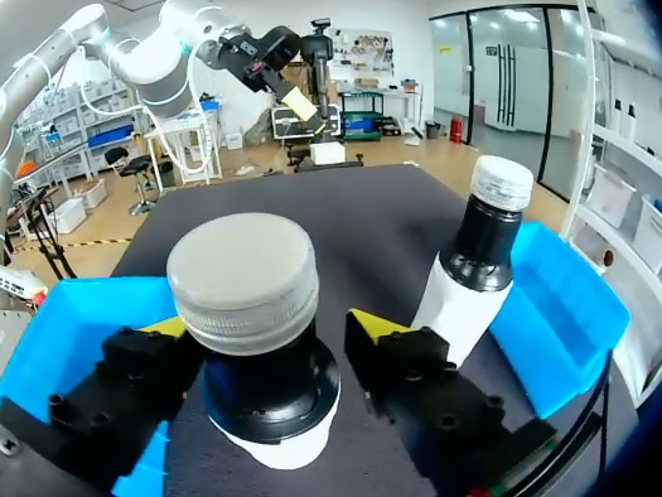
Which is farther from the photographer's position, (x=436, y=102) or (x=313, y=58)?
(x=436, y=102)

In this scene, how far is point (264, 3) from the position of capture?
266.0 centimetres

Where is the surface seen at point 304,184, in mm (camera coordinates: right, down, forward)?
(-58, -142, 583)

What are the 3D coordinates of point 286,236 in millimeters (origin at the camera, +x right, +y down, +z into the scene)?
(-13, -4, 78)

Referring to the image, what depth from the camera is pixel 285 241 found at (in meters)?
0.08

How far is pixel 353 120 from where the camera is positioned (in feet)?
12.19

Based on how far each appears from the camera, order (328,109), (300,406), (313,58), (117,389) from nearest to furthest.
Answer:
(117,389) → (300,406) → (313,58) → (328,109)

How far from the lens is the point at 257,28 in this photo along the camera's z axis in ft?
9.50

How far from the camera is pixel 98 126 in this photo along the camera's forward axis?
2.75 meters

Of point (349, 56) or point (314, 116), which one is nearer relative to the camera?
point (314, 116)

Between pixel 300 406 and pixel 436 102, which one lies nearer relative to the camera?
pixel 300 406

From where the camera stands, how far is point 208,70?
9.910ft

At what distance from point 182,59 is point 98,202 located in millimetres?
2983

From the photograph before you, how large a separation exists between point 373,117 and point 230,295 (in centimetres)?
434.3

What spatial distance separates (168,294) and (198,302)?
0.21 m

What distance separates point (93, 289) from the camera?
204mm

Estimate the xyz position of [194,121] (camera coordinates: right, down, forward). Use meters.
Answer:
(-1.114, -1.052, 1.830)

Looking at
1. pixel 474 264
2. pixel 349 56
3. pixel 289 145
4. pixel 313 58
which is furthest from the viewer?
pixel 349 56

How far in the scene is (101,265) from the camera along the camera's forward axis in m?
1.37

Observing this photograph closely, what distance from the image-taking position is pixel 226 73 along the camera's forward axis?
10.297 feet

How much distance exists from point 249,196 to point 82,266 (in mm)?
1839

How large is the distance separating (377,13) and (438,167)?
2.96 metres

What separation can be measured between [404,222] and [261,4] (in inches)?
171.98
